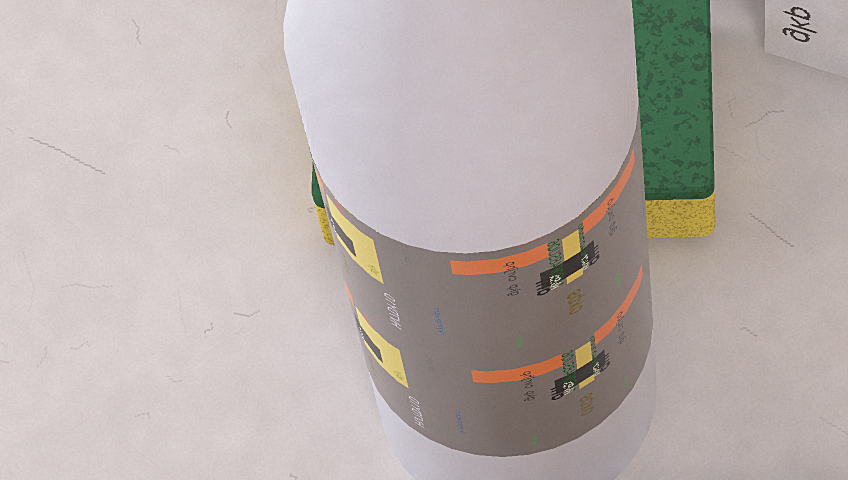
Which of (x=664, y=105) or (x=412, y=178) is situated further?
(x=664, y=105)

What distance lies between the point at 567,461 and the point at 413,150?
0.164 m

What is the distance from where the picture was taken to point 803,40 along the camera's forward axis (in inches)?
32.19

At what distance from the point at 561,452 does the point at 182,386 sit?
0.390 feet

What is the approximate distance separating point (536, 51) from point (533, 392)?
133mm

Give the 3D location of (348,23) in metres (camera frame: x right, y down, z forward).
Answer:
(-0.016, -0.045, 0.597)

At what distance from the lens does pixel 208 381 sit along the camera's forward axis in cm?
80.0

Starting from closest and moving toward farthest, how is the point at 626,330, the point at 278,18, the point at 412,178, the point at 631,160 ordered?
the point at 412,178 → the point at 631,160 → the point at 626,330 → the point at 278,18

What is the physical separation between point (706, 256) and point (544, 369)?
0.121 m

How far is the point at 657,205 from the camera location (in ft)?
2.588

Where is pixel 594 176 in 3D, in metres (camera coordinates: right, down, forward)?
(0.037, -0.014, 0.634)

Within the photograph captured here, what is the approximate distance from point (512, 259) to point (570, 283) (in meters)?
0.026

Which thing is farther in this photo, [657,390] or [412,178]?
[657,390]

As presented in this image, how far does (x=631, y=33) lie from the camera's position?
621mm

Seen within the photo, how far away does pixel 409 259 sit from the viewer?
2.128 feet

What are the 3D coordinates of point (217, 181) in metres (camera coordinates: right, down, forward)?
(-0.059, -0.017, 0.830)

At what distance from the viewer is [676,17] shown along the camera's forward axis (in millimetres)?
807

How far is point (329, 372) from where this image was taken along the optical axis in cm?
79.7

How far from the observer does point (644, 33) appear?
2.644 ft

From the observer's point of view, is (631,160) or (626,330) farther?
(626,330)

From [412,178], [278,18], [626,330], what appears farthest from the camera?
[278,18]

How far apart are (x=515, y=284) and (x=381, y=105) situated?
2.81 inches

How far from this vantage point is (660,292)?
79.9cm
